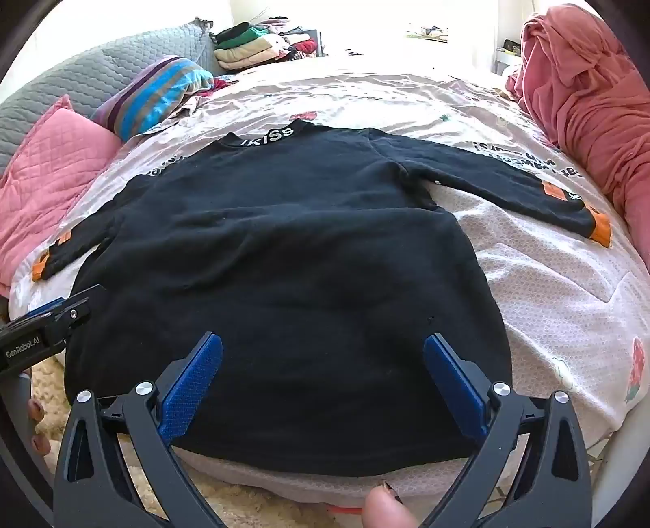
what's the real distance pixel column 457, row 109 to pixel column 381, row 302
21.5 inches
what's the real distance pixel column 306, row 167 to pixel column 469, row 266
9.0 inches
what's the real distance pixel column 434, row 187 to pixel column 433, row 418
8.6 inches
